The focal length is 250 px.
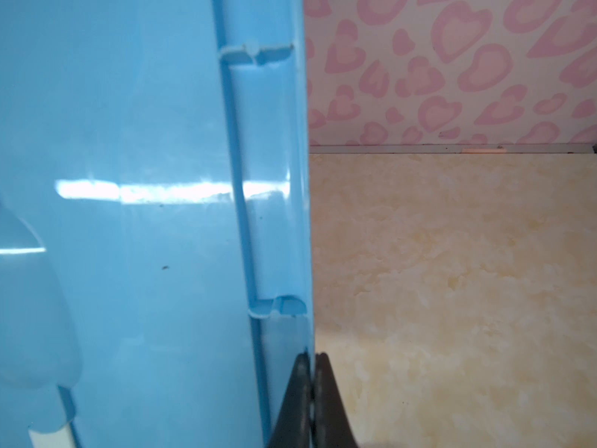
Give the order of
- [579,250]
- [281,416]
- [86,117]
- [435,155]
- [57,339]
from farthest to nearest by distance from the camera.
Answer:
[435,155] > [579,250] > [57,339] > [86,117] > [281,416]

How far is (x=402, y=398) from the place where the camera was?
1.066ft

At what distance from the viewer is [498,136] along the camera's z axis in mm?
465

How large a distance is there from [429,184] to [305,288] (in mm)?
447

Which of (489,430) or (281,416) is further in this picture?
(489,430)

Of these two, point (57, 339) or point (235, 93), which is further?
point (57, 339)

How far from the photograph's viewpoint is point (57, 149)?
9.4 cm

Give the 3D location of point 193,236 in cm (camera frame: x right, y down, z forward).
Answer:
(-3.8, 0.4, 9.3)

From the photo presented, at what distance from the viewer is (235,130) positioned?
8.5 centimetres

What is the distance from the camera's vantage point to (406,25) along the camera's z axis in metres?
0.36

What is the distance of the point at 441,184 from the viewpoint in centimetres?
45.0

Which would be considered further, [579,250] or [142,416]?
[579,250]

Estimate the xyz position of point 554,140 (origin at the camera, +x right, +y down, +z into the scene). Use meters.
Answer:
(0.480, -0.146, 0.447)

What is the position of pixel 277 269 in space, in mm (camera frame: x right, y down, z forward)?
(-7, 16, 92)

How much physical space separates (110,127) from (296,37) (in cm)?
6.9

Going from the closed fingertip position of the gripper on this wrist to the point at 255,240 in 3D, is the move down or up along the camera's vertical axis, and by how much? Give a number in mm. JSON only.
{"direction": "up", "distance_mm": 45}

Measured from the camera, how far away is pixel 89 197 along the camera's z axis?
96 mm

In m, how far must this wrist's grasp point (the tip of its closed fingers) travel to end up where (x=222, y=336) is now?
0.03

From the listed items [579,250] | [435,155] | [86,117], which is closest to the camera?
[86,117]

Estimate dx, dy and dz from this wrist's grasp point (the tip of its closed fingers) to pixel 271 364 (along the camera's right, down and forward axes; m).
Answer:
(-0.014, 0.002, 0.007)

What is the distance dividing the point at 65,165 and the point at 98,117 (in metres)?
0.02

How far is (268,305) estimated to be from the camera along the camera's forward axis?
0.09 meters

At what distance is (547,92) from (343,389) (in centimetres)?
53.3

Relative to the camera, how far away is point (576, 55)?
1.104 ft

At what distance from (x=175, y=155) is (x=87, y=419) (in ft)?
0.41

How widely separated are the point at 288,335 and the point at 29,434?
0.445ft

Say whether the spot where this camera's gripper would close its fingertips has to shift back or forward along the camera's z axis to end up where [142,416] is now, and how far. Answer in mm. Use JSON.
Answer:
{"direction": "forward", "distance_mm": 21}
